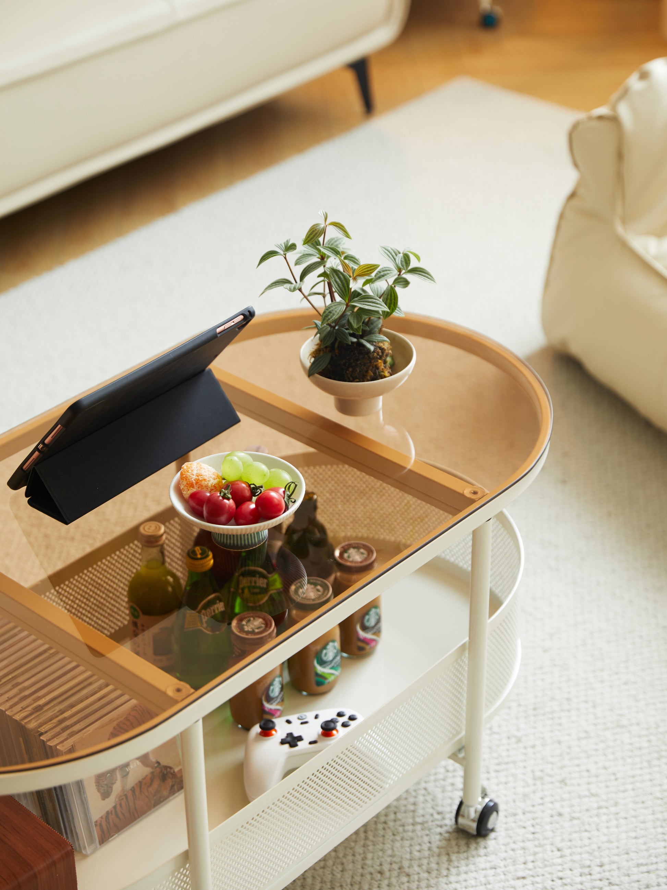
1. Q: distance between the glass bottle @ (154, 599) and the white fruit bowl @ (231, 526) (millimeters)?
108 millimeters
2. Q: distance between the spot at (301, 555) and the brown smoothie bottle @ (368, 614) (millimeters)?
201 millimeters
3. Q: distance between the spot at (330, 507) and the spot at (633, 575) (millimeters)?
711 millimeters
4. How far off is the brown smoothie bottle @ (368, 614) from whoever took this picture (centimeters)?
174.1 centimeters
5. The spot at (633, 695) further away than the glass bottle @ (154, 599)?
yes
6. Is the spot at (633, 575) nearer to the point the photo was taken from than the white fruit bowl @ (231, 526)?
no
